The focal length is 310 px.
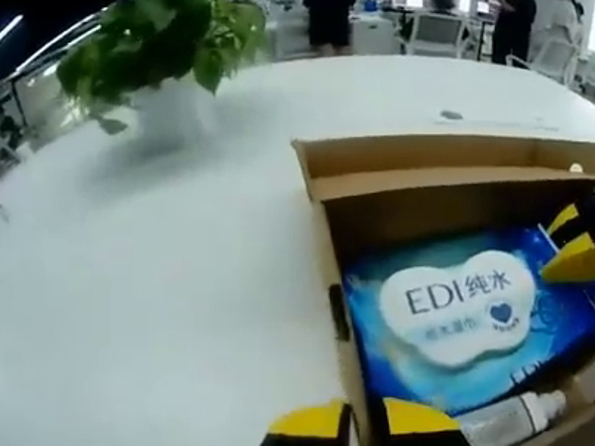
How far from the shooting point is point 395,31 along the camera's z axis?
2.493m

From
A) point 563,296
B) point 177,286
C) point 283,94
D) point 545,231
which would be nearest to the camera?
point 563,296

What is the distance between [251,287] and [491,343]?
0.187 meters

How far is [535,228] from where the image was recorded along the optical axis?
18.9cm

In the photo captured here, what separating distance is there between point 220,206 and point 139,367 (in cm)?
19.5

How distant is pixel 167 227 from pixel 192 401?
0.681ft

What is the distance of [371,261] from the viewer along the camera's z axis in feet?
0.673

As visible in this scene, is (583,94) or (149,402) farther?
(583,94)

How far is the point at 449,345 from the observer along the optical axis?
0.154 meters

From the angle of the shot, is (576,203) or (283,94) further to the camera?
(283,94)

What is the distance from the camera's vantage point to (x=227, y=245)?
299mm

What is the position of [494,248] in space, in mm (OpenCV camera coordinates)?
(139, 15, 190)

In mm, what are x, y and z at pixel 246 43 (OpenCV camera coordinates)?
(-103, -310, 472)

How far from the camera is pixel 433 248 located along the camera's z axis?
7.89 inches

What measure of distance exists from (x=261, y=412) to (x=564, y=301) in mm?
221

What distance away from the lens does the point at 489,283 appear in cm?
17.3

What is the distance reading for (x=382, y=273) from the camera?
0.200 m

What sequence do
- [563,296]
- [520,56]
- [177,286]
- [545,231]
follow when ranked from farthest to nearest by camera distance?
[520,56] → [177,286] → [545,231] → [563,296]

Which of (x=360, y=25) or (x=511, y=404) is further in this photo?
(x=360, y=25)

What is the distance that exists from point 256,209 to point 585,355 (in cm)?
33.3

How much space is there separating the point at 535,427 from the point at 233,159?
1.453 ft

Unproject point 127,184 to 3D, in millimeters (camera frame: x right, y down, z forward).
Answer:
(-279, -69, 450)

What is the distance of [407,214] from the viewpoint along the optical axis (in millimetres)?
190
